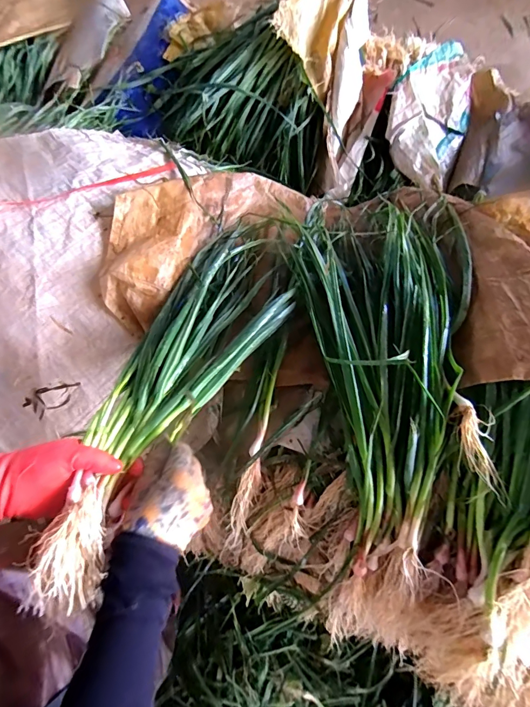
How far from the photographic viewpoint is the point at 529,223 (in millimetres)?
602

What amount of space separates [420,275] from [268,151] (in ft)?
1.900

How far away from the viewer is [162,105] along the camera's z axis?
918 mm

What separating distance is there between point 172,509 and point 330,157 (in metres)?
0.866

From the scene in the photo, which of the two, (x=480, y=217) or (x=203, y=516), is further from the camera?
(x=480, y=217)

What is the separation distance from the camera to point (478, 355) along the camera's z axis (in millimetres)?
489

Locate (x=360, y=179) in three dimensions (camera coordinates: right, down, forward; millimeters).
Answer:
(231, -423, 894)

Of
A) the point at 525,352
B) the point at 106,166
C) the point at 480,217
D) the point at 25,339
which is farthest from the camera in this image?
the point at 106,166

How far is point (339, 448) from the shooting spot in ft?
1.635

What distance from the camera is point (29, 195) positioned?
2.074 ft

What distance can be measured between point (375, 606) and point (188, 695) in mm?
774

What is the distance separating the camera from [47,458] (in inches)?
14.09

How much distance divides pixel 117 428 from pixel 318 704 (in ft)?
2.791

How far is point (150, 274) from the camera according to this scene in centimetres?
60.6

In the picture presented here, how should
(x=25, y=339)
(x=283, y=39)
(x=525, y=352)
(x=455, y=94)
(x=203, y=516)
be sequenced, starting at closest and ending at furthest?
(x=203, y=516) < (x=525, y=352) < (x=25, y=339) < (x=283, y=39) < (x=455, y=94)

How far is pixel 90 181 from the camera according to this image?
0.677 meters

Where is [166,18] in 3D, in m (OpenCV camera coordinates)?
(-0.274, -0.930, 1.020)

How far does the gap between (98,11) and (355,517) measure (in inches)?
54.40

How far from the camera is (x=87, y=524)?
1.133ft

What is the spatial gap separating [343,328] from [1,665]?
501mm

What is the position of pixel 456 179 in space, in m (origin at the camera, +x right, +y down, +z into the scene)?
(0.466, -0.423, 0.895)

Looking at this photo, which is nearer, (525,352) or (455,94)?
(525,352)

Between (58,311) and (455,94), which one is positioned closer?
(58,311)
